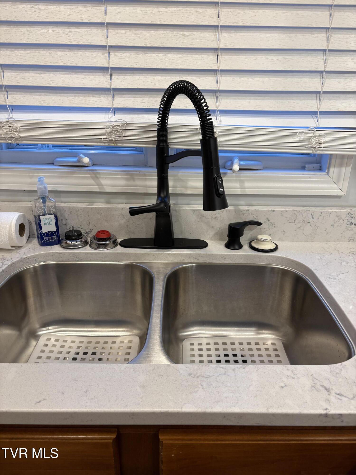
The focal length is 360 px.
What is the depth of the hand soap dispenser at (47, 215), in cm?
102.1
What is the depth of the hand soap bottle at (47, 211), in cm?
102.1
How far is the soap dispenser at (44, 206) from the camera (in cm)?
102.1
